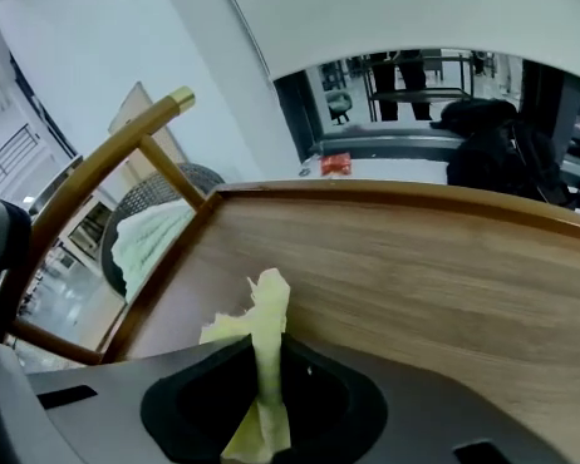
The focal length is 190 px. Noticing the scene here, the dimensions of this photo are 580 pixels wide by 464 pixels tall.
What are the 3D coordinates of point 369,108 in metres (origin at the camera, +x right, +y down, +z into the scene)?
(0.574, -0.870, 1.193)

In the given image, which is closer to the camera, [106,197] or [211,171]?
[211,171]

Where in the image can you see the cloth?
[264, 332]

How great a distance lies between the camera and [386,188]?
13.2 cm

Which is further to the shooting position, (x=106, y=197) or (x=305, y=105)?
(x=106, y=197)

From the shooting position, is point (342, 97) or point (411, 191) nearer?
point (411, 191)

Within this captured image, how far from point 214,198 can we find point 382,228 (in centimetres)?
19.0

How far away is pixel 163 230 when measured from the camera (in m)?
0.52

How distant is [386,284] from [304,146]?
0.78 meters

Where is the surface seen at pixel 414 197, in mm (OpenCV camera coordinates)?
(88, -25, 123)

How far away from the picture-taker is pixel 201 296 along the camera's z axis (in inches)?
5.80

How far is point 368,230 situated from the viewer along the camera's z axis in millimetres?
132

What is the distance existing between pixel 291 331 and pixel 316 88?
3.475 ft

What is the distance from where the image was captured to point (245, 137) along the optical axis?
51.9 centimetres

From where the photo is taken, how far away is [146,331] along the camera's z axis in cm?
14.1

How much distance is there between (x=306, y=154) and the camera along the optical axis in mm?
788

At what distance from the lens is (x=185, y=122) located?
0.55m

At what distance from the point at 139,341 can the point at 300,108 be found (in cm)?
86.3
